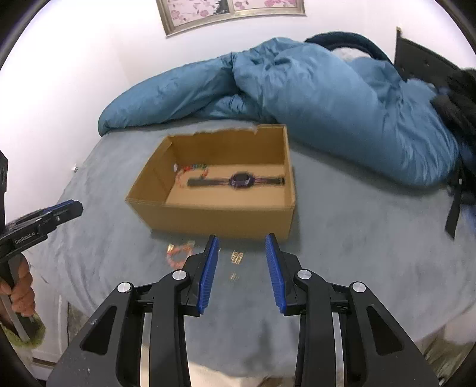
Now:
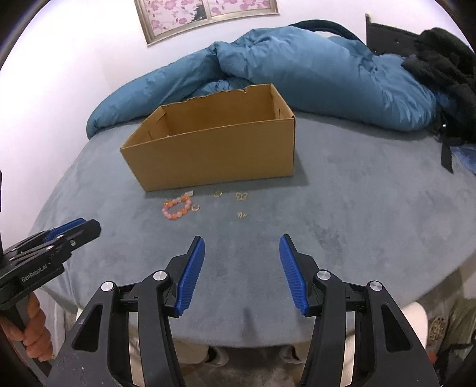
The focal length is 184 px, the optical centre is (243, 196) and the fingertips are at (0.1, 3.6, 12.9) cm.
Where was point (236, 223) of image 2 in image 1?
[229, 284]
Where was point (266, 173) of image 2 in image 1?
[262, 238]
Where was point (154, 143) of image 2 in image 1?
[157, 206]
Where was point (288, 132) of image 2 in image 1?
[286, 217]
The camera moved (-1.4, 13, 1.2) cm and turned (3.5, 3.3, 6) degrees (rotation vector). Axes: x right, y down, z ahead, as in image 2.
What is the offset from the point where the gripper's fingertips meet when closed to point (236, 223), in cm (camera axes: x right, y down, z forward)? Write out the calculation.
Match in image 1: (229, 284)
Lens distortion: too large to triangulate
Depth by eye ≈ 26.7 cm
Right of the camera = (x − centre x) × depth / focal length = (236 − 243) × 26.7 / 184 = -1.0 cm
Down from the camera = (y − centre y) × depth / focal length = (223 − 196) × 26.7 / 184 = 3.9 cm
Offset = (right, down, depth) − fingertips = (-1.0, 3.9, 26.7) − (0.1, 3.6, 12.9) = (-1.1, 0.3, 13.8) cm
If I closed now, would that point be between the fingertips? no
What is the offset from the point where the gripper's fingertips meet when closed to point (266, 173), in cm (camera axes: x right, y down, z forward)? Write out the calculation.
Match in image 1: (262, 238)
Lens distortion: small
Without the rotation = (262, 238) rotated by (-3.5, -3.3, -6) degrees = (256, 248)
Shift in y = 248 − 173 = 75 px
Pixels from centre = 248 − 196 = 52 px
Depth = (focal length × move down − pixels from centre × move ahead) / shift = (184 × 13 − 52 × 1.2) / 75 = (2392 − 62.4) / 75 = 2329.6 / 75 = 31.1 cm
Right of the camera ≈ 4.0 cm
Down from the camera ≈ -4.0 cm
Offset = (right, down, depth) − fingertips = (4.0, -4.0, 31.1) − (0.1, 3.6, 12.9) = (3.9, -7.6, 18.2) cm
If I closed now, would that point be between the fingertips? no
